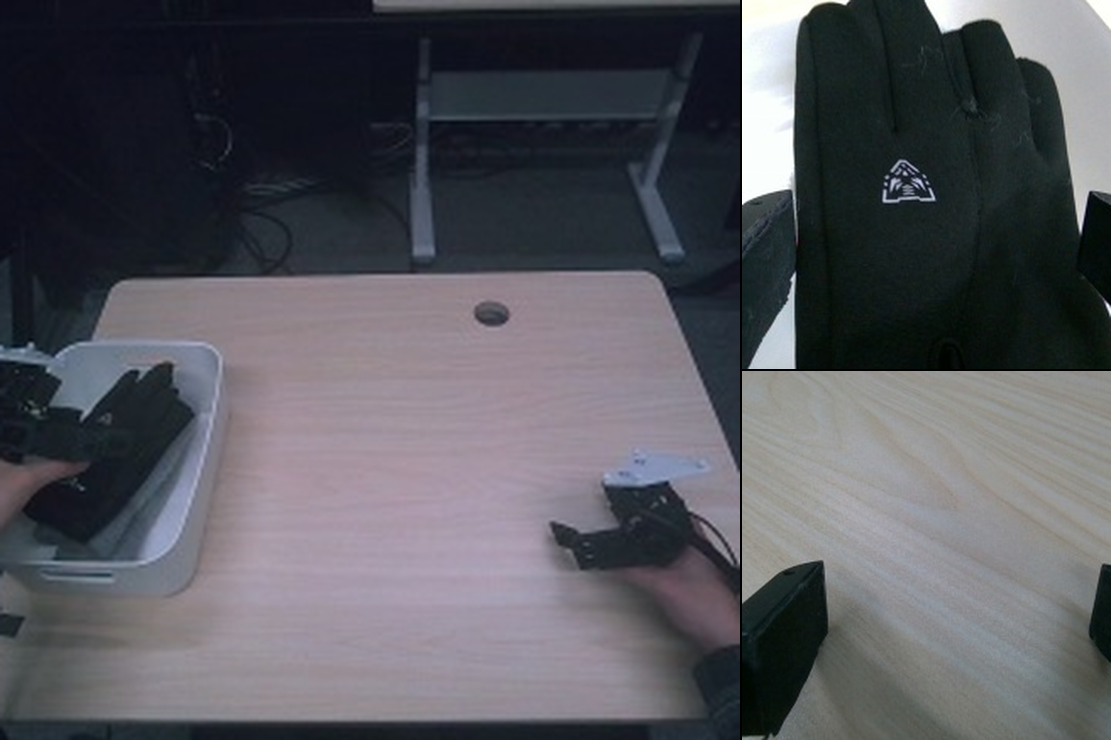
Question: How far from the camera would you say the spot at pixel (1043,21) is?
[A] 16.4 cm
[B] 78.9 cm
[C] 27.7 cm
[D] 46.7 cm
Answer: C

Question: What's the as-the-crow-flies distance from the spot at pixel (1076,139) to the spot at pixel (1095,154)? Answer in centimeters.
Answer: 1.5 cm.

Question: distance from camera to the spot at pixel (1092,14)?
[A] 44.6 cm
[B] 28.9 cm
Answer: B

Question: What's the camera depth reading for the spot at pixel (1095,154)?
[A] 3.5 cm
[B] 12.8 cm
[C] 6.7 cm
[D] 24.4 cm
Answer: D

Question: Determine whether the spot at pixel (1081,161) is positioned farther from the camera than the spot at pixel (763,209).
[A] No
[B] Yes
Answer: B

Question: What's the depth to the spot at pixel (1076,139)?
[A] 24.5 cm
[B] 41.0 cm
Answer: A

Question: how far the spot at pixel (775,75) from the spot at pixel (1092,14)
[A] 47.9 cm
[B] 95.9 cm
[C] 23.9 cm
Answer: C

Question: How far into the scene is the spot at pixel (775,75), counting from the camera?
[A] 13.7 cm
[B] 21.5 cm
Answer: B

